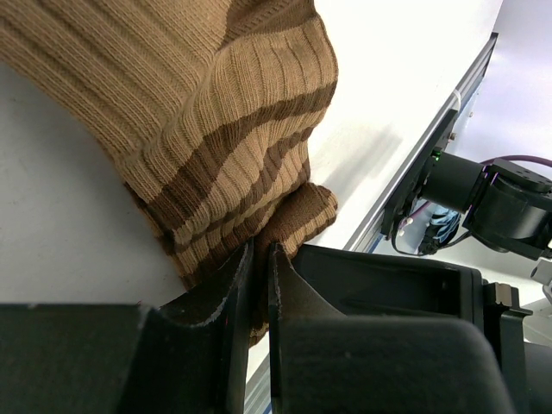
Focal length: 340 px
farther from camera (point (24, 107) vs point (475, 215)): point (475, 215)
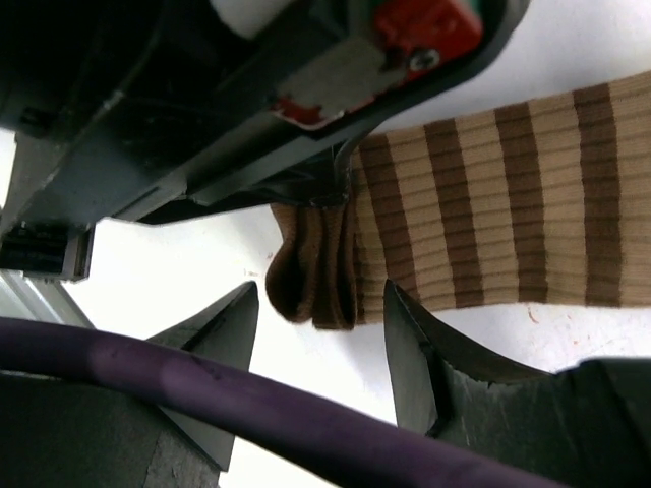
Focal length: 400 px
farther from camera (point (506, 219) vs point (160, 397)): point (506, 219)
